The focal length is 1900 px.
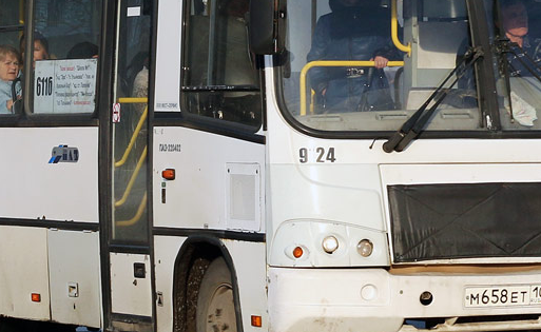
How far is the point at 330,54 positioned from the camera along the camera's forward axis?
31.0ft

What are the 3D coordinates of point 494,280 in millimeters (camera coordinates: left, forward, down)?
(-1114, 9444, 573)

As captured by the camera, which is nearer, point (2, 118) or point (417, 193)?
point (417, 193)

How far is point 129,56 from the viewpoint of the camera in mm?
10937

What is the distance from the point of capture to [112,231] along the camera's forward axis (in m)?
11.0

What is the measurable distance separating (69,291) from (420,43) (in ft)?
9.84

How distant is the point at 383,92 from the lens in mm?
9473

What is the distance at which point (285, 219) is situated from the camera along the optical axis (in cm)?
925

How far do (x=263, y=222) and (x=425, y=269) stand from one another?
0.83m

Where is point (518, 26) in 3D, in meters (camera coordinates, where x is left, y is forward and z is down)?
(-1.28, 9.78, -0.72)

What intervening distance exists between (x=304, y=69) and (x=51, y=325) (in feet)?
12.6

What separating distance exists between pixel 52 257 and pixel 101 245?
2.03 ft

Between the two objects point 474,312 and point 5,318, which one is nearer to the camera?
point 474,312

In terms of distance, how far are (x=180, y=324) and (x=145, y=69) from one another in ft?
4.88

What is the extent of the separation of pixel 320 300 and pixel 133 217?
1908mm

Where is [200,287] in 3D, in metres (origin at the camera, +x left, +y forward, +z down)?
(0.37, 10.19, 0.65)

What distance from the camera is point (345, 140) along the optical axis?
30.6ft

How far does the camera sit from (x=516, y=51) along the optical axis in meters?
9.74

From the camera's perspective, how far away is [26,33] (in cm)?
1203

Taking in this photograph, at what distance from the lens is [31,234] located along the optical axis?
38.7ft
